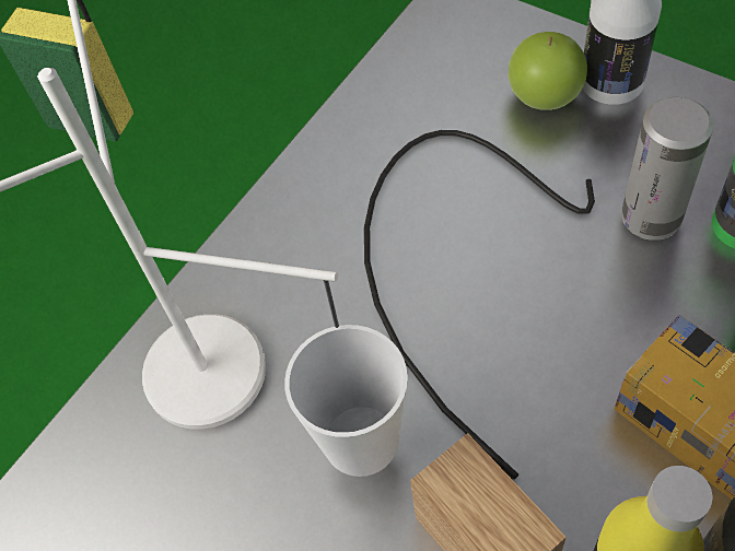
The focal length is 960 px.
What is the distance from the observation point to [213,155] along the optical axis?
2.162m

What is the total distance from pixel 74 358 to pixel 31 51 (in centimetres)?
134.7

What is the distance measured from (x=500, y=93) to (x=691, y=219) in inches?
8.90

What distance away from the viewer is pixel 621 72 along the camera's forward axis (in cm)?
89.1

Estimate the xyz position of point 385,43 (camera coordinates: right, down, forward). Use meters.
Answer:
(0.019, -0.243, 0.999)

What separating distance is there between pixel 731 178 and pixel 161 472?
52.3cm

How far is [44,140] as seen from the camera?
2.232 m

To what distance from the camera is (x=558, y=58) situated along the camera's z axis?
87.8 cm

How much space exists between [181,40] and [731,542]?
207.9 centimetres

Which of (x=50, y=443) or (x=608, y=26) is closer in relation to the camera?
(x=50, y=443)

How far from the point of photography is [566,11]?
2301 mm

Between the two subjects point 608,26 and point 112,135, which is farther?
point 608,26

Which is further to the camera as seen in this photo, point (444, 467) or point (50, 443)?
point (50, 443)

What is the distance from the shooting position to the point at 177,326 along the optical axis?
2.403 ft

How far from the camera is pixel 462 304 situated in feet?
2.714

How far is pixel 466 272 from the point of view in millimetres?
844

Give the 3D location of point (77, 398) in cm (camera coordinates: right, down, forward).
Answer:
(-24.6, 10.4, 81.3)
